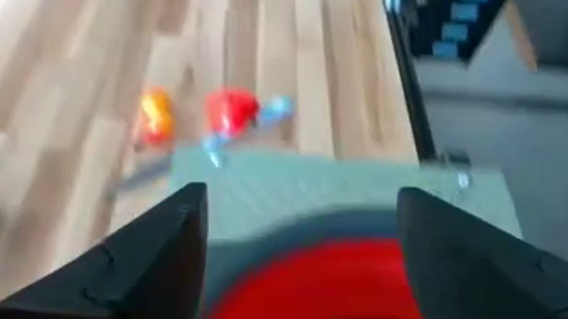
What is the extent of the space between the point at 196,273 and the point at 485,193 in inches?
11.59

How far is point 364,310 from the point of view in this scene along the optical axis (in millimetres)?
234

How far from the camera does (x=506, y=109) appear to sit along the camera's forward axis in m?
1.82

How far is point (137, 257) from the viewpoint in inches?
2.80

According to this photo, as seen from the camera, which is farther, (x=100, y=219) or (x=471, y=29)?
(x=471, y=29)

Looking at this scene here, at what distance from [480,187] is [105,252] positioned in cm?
31.7

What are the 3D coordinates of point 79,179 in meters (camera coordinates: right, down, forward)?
(-0.204, 0.020, 0.473)

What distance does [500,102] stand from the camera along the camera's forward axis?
6.032 feet

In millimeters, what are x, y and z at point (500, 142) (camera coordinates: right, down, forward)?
(751, -62, 1722)

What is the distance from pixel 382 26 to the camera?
2.209 feet

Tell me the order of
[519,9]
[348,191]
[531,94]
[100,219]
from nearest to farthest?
[348,191], [100,219], [531,94], [519,9]

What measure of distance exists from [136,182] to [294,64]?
25.0 centimetres

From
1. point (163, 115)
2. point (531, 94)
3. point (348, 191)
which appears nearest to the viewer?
point (348, 191)

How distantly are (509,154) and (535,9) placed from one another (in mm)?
938

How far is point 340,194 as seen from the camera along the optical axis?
32.6 cm

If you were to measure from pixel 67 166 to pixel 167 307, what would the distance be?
0.46 m

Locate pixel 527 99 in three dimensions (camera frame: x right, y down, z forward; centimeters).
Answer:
(92.0, -23.2, 186.8)

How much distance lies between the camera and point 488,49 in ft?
6.62

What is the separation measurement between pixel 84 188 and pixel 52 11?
28.4 centimetres

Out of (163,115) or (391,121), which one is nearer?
(163,115)

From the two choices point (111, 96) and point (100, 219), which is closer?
point (100, 219)

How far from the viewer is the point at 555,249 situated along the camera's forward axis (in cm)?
149.6

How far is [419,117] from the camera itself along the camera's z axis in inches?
22.97
